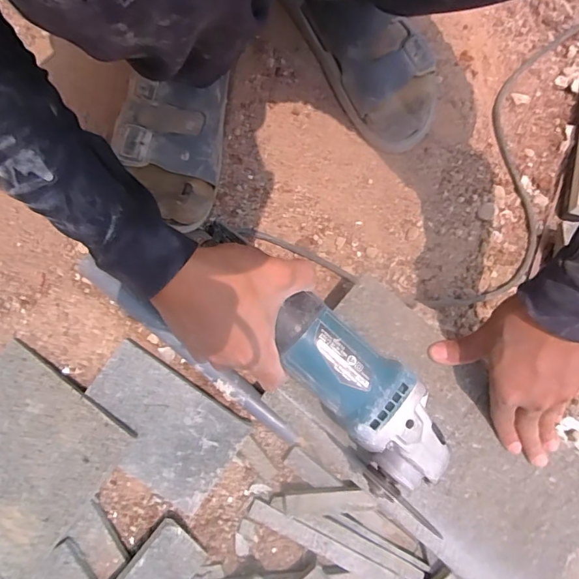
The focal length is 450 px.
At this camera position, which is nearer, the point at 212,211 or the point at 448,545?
the point at 448,545

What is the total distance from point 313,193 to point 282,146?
6.4cm

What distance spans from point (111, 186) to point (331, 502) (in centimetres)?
34.2

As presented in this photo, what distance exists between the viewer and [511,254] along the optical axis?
0.50m

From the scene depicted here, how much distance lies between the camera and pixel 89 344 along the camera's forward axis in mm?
452

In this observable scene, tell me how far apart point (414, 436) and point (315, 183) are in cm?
28.8

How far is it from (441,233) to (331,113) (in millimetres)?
184

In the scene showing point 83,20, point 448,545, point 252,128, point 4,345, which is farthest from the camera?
point 252,128

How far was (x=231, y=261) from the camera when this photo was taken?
28.0 cm

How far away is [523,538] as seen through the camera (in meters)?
0.39

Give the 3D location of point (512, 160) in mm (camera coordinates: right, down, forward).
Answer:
(260, -150, 523)

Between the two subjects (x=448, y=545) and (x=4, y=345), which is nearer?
(x=448, y=545)

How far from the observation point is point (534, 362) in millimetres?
325

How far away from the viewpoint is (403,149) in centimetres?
49.8

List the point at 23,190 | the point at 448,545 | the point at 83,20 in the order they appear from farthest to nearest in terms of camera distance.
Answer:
the point at 448,545 → the point at 23,190 → the point at 83,20

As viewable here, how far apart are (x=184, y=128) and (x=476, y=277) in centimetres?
34.4

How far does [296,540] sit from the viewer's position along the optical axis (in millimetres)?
428

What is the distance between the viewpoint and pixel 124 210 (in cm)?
25.3

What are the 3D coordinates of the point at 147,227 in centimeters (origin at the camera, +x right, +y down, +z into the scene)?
(-8.1, -3.5, 25.4)

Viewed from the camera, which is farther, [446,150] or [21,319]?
[446,150]

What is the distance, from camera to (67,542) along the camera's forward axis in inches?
15.80

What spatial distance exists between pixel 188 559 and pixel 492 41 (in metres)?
0.67

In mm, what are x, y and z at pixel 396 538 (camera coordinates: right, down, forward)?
(103, 240, 435)
